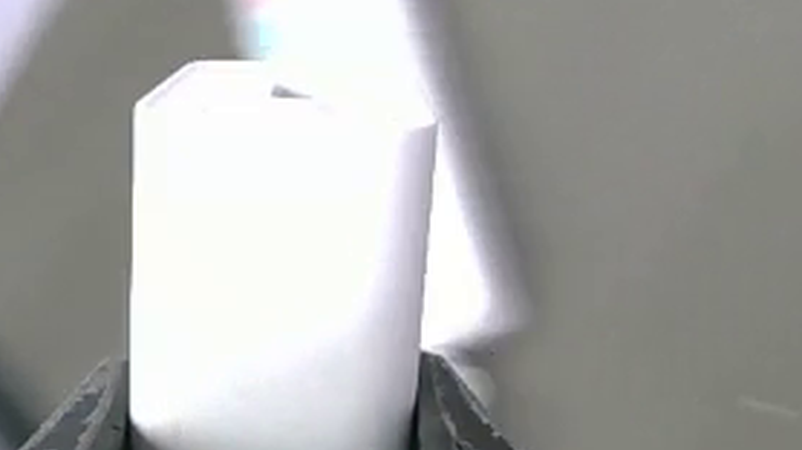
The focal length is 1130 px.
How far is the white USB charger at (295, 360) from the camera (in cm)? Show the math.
Real size ≈ 2.9 cm
Edge pixels: (130, 358), (415, 363)
Size in pixels = √((415 − 130)² + (363 − 358)²) = 285 px
Depth = focal length × real size ÷ size in pixels = 1130 × 2.9 ÷ 285 = 11.5 cm
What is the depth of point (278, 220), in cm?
11.3
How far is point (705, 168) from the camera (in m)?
0.409
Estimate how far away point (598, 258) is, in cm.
42.5
